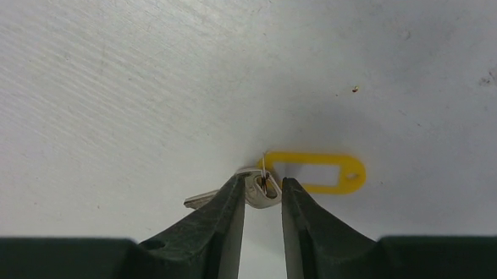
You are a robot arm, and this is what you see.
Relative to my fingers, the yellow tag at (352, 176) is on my right.
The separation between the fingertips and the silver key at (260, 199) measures 1.6 centimetres.
